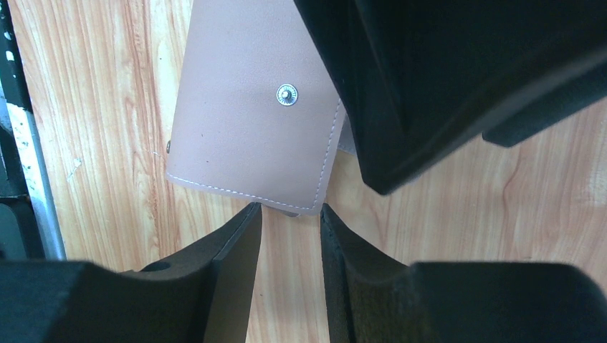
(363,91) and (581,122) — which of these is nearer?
(363,91)

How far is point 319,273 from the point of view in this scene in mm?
178

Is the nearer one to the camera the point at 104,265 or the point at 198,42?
the point at 198,42

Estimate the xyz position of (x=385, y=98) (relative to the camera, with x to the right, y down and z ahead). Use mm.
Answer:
(21, -19, 78)

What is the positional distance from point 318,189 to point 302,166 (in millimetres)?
13

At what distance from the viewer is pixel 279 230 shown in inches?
6.75

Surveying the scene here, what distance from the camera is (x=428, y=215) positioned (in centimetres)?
16.5

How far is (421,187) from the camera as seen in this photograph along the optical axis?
0.529 feet

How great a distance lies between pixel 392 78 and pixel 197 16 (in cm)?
9.5

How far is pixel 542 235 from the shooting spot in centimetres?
16.5

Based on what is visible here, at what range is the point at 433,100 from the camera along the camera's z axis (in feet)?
0.204

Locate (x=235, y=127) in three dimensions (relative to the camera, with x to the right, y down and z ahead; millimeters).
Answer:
(-30, -19, 134)

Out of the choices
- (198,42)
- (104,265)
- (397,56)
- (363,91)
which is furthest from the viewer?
(104,265)

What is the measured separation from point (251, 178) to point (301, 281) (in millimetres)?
76

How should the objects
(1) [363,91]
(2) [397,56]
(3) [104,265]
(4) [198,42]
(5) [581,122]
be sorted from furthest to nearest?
(3) [104,265] → (5) [581,122] → (4) [198,42] → (1) [363,91] → (2) [397,56]

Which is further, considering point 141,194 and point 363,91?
point 141,194

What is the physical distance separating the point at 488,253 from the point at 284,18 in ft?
0.521

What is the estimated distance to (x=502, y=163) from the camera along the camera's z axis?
0.511ft

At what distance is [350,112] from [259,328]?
0.155 metres

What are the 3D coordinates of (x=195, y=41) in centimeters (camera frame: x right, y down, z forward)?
(-4.5, -5.5, 12.8)

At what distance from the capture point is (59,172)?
169mm

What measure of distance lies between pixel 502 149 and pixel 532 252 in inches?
2.45

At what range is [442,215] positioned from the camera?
16.4 cm
